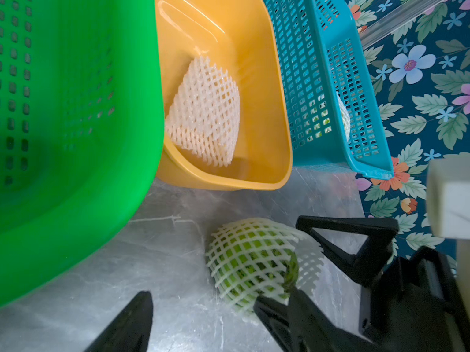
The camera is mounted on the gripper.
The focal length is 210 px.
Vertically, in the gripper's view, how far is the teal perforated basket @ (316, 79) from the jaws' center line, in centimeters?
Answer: up by 8.2
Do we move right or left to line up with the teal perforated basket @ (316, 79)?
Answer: right
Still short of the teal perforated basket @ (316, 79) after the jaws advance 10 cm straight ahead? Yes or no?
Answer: Yes
